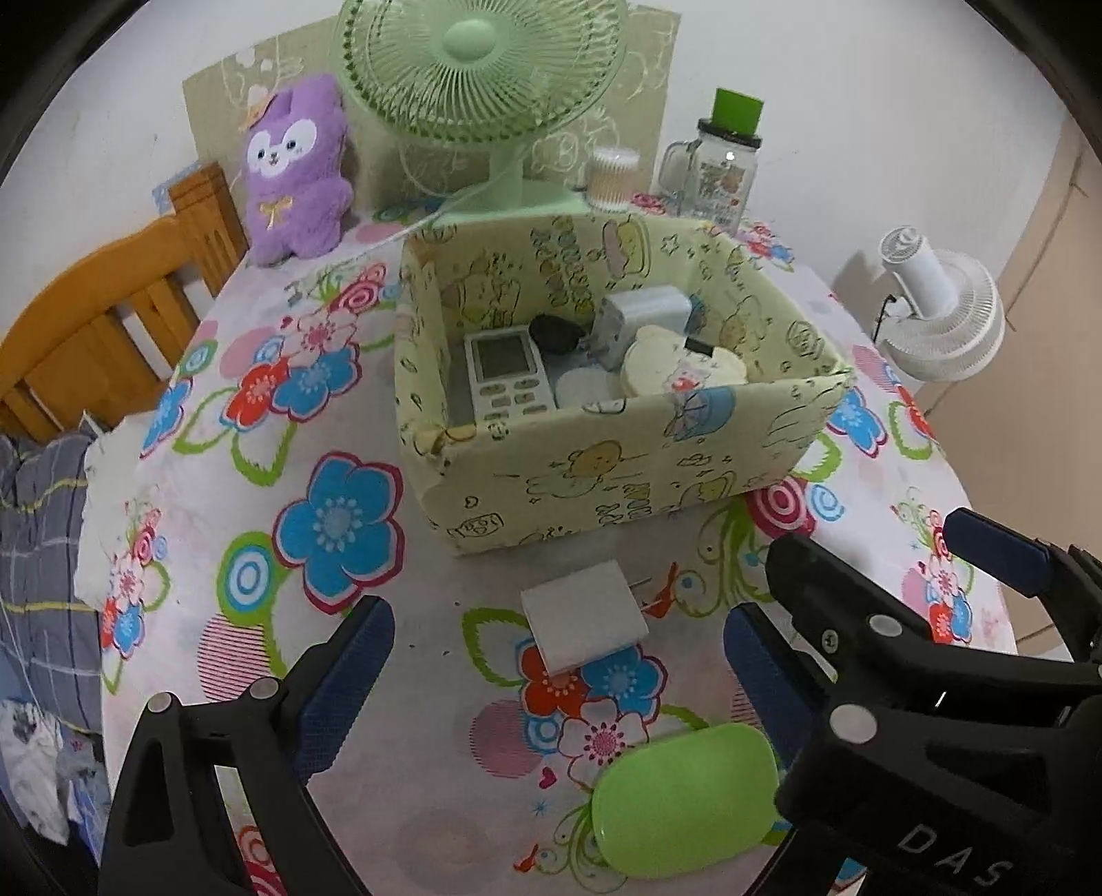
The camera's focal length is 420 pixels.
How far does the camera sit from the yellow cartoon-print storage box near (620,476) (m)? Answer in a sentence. The distance from the camera to the yellow cartoon-print storage box near (620,476) is 0.164 m.
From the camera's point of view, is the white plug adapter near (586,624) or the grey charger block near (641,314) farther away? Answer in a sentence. Between the grey charger block near (641,314) and the white plug adapter near (586,624), the one lying at greater depth is the grey charger block.
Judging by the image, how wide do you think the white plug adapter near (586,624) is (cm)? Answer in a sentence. Width-wise, the white plug adapter near (586,624) comes in at 4.7 cm.
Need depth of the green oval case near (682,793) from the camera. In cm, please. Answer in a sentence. The green oval case near (682,793) has a depth from the camera of 14.6 cm.
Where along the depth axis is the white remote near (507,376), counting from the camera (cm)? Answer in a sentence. The white remote near (507,376) appears at a camera distance of 23.4 cm.
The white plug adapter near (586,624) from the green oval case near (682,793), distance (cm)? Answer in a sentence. From the white plug adapter near (586,624) to the green oval case near (682,793) it is 9.4 cm.
